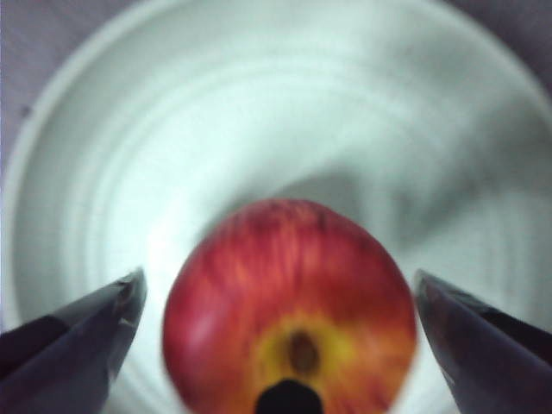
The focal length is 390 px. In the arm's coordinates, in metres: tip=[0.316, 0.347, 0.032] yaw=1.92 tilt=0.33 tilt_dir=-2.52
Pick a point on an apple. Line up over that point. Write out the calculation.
Apple: at (289, 305)
Going straight down, the gripper lands at: (282, 280)
Error right in the image: about 0.006 m
Error up in the image: about 0.006 m (as if seen from straight overhead; perspective puts the point's pixel below the landing spot)
Image right, in the arm's axes = (cos(yaw), sin(yaw)) = (cos(1.92), sin(1.92)) = (-0.342, 0.940)
Image up, in the arm's axes = (-sin(yaw), cos(yaw)) = (-0.940, -0.342)
Move = error right * image right + error up * image up = 0.006 * (-0.342, 0.940) + 0.006 * (-0.940, -0.342) = (-0.008, 0.004) m
Target = tip + move = (0.316, 0.347) + (-0.008, 0.004) = (0.308, 0.351) m
Distance to move = sqrt((-0.008)^2 + 0.004^2) = 0.009 m
Already lined up (within 0.02 m)? 0.009 < 0.02, so yes
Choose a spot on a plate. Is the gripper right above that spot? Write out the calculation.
Plate: at (260, 113)
Going straight down, the gripper lands at: (282, 280)
Error right in the image: about -0.010 m
Error up in the image: about 0.059 m
Image right, in the arm's axes = (cos(yaw), sin(yaw)) = (cos(1.92), sin(1.92)) = (-0.342, 0.940)
Image up, in the arm's axes = (-sin(yaw), cos(yaw)) = (-0.940, -0.342)
Move = error right * image right + error up * image up = -0.010 * (-0.342, 0.940) + 0.059 * (-0.940, -0.342) = (-0.052, -0.030) m
Target = tip + move = (0.316, 0.347) + (-0.052, -0.030) = (0.264, 0.317) m
Distance to move = sqrt((-0.052)^2 + (-0.030)^2) = 0.060 m
Lined up (within 0.02 m)? 0.060 >= 0.02, so no
